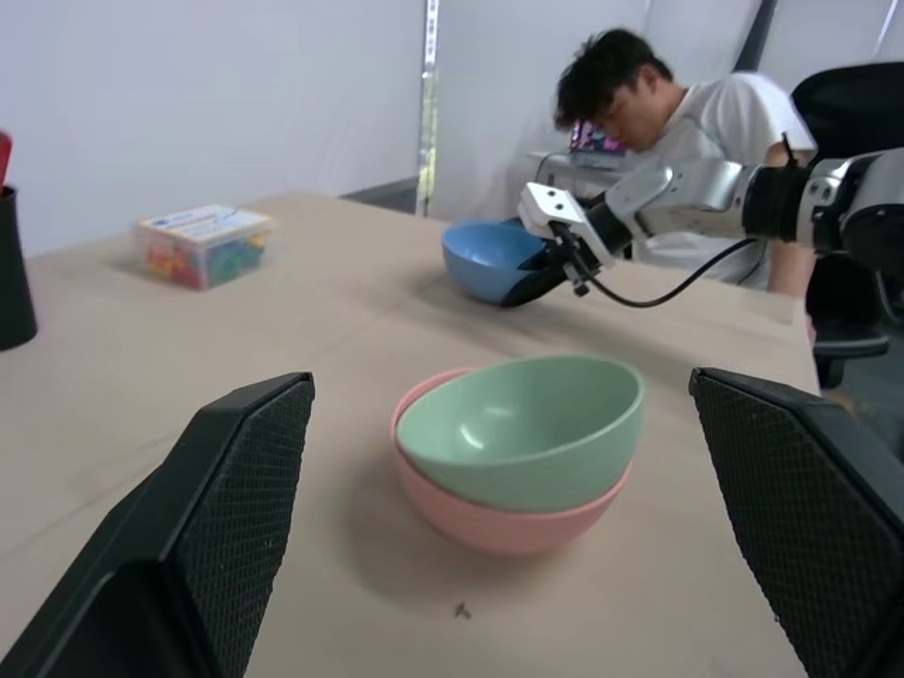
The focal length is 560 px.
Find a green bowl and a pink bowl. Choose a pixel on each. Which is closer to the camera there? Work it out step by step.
Green bowl: at (534, 434), depth ≈ 35.6 cm
Pink bowl: at (490, 530), depth ≈ 26.6 cm
Compare the depths: 26.6 < 35.6
Closer: pink bowl
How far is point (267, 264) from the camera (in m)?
0.651
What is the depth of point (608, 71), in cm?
110.2
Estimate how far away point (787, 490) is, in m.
0.073
